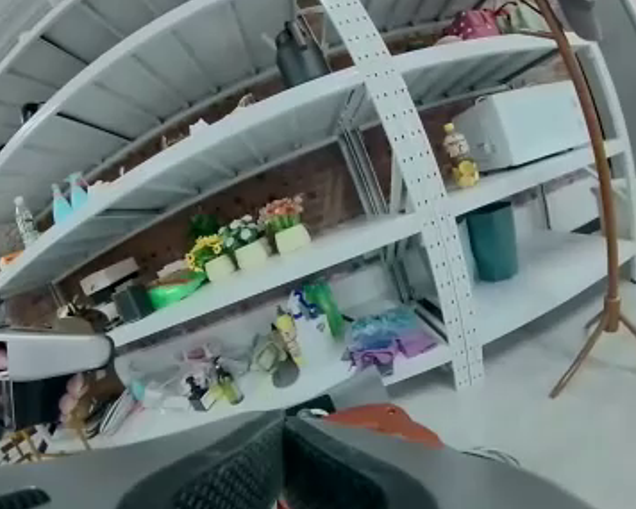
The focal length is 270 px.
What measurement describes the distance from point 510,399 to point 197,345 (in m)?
1.48

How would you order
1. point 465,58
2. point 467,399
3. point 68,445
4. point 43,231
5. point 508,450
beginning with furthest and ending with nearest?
point 43,231 → point 68,445 → point 467,399 → point 465,58 → point 508,450

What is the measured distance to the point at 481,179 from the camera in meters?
0.89

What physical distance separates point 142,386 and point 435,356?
1.28 meters

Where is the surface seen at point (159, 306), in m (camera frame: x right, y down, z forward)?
(-0.549, 0.173, 0.837)

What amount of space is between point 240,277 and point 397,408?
0.63m

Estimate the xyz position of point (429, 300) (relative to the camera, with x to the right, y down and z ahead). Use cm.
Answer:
(50.0, 19.9, 116.6)

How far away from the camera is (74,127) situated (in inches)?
31.43

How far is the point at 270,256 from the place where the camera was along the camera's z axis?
3.359ft

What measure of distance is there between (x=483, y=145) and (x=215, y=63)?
107.6cm

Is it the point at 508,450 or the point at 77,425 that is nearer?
the point at 508,450

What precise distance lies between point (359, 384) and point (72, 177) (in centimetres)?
116.9

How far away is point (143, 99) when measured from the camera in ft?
3.08

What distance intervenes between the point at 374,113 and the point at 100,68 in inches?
40.87

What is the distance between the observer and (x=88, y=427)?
82.7 centimetres

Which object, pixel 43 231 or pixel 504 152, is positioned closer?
pixel 504 152

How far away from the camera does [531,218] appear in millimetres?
1418

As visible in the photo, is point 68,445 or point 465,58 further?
point 68,445

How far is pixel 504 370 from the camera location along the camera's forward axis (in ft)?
2.65

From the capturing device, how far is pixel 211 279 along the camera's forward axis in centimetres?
99.7

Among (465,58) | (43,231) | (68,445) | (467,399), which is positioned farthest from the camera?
(43,231)

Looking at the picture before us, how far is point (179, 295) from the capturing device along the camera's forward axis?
83.9 cm

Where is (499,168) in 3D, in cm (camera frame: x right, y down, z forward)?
(64.7, -31.5, 88.2)
